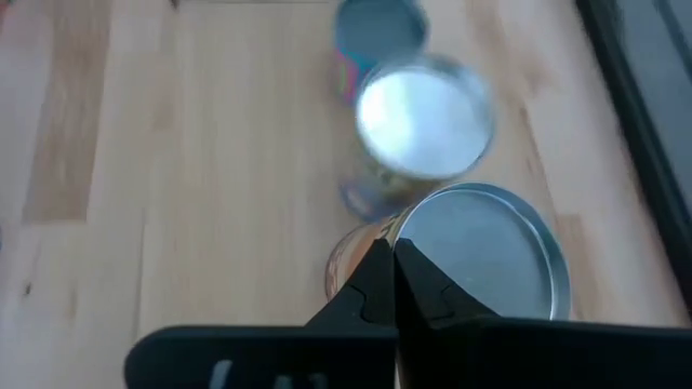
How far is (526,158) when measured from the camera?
12.94 inches

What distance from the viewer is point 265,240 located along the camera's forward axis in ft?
0.918

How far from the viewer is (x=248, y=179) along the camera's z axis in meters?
0.294

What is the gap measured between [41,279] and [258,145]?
0.188 meters

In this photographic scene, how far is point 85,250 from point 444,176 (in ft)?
0.887

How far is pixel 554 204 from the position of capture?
0.316 m

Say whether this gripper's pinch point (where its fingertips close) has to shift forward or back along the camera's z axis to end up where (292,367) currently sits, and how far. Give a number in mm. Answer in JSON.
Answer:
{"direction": "back", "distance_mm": 73}

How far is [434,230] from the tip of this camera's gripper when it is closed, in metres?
0.030

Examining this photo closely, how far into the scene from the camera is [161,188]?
0.939ft

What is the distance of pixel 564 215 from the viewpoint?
31.4 centimetres

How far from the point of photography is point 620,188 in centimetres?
32.8

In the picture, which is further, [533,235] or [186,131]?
[186,131]

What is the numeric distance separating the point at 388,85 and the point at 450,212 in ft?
0.238

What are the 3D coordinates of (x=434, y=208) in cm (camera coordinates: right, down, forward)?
(3.2, 0.4, 13.1)

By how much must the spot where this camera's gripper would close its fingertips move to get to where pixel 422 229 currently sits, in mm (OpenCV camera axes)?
(16, -7, 20)

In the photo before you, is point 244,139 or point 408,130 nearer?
point 408,130

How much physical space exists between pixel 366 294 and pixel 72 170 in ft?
1.039

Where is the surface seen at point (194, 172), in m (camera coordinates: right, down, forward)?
(-0.129, -0.021, 0.293)

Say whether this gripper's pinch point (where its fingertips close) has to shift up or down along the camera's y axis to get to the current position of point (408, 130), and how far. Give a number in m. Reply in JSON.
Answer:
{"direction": "up", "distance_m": 0.049}

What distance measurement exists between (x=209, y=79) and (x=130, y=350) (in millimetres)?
331

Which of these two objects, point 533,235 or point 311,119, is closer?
point 533,235

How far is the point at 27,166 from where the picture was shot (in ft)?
0.924

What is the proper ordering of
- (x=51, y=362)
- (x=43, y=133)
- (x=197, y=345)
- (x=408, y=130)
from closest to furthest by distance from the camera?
(x=197, y=345)
(x=408, y=130)
(x=51, y=362)
(x=43, y=133)

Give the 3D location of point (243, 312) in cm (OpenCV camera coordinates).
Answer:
(-7.8, 8.6, 26.0)

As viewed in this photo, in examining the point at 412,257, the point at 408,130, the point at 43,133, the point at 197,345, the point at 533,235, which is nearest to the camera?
the point at 197,345

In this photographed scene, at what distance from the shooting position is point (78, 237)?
26.8cm

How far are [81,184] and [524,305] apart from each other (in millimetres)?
323
